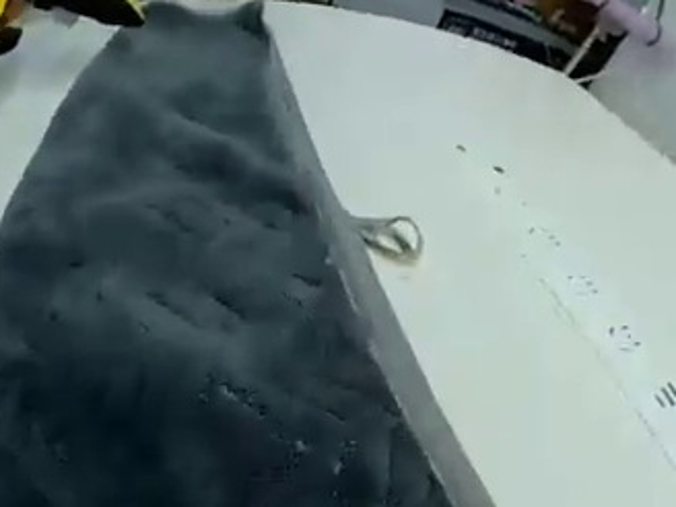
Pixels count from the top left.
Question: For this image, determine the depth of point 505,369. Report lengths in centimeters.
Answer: 16.9 cm

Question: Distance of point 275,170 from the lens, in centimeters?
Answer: 20.9 cm

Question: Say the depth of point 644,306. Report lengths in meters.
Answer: 0.237 m

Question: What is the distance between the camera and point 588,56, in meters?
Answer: 2.077 m

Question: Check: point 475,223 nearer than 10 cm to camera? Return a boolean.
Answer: false

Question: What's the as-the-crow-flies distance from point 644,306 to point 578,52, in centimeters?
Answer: 229.5 cm

